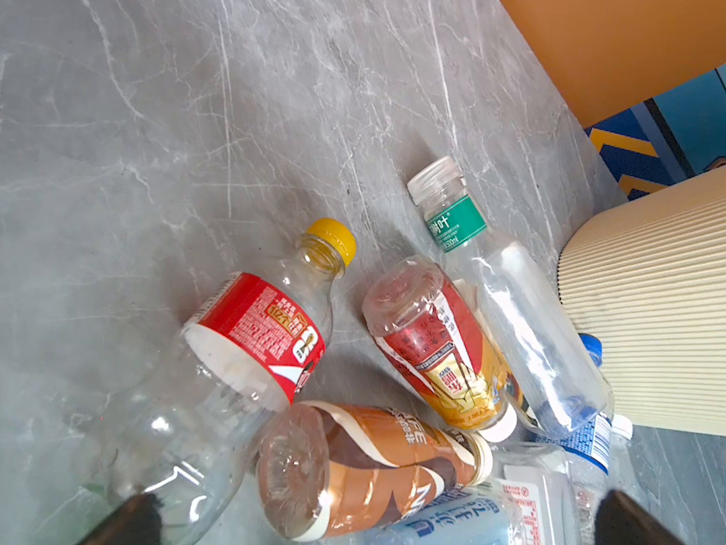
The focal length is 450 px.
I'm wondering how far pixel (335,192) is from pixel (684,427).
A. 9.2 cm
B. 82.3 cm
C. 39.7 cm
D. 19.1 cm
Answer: C
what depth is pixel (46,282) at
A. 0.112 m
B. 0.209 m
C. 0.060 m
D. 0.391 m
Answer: B
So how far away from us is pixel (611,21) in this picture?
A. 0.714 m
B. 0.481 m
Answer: B
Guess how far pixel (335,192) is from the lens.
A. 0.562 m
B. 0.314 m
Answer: B
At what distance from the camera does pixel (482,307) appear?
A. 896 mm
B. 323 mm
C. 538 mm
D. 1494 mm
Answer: B
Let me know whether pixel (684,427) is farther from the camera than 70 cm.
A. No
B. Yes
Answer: A
